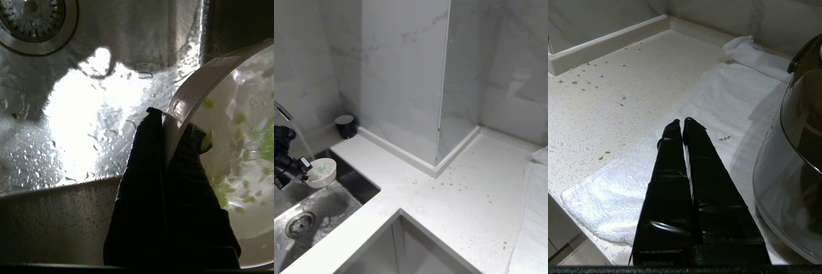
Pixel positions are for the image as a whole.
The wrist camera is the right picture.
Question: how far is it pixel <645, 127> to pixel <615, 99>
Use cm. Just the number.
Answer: 11.1

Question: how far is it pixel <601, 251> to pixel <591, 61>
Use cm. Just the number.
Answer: 48.7

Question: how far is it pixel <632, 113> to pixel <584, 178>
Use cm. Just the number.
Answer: 16.9

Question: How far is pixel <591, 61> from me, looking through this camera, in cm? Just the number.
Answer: 61.8

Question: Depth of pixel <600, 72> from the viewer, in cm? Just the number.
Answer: 58.5

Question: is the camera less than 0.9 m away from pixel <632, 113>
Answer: yes

